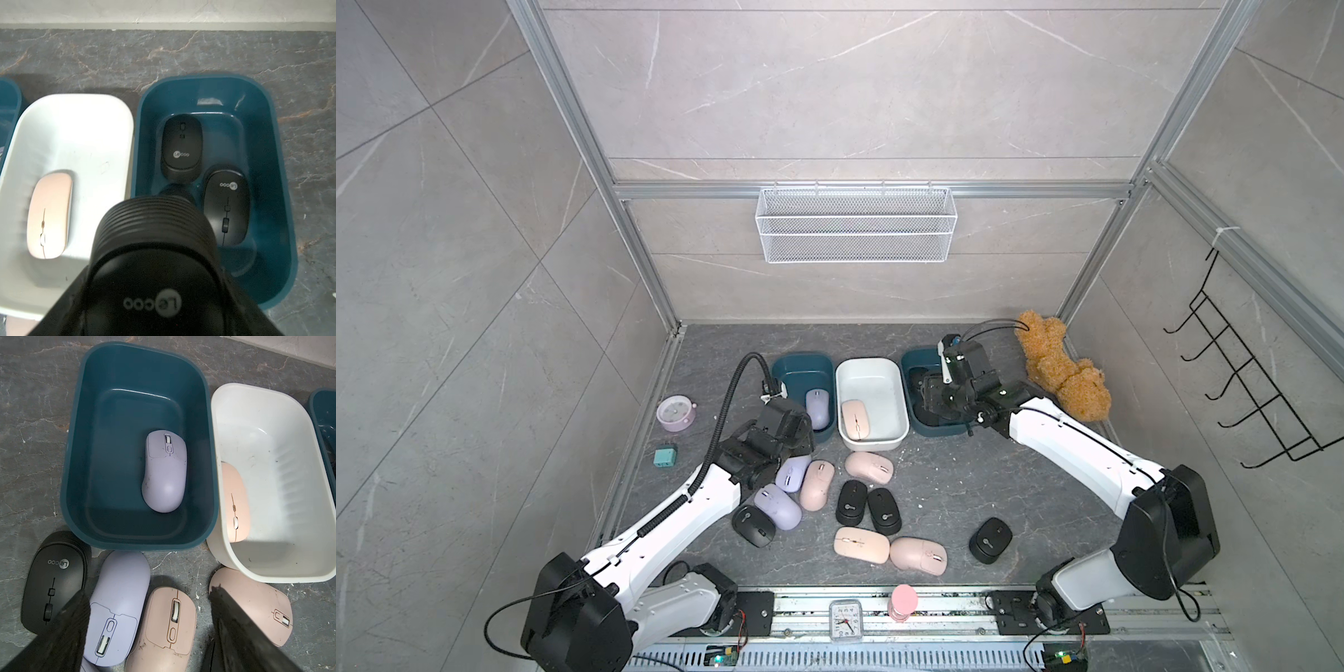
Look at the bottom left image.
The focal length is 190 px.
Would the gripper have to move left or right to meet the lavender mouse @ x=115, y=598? left
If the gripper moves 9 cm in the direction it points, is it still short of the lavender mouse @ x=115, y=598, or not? No
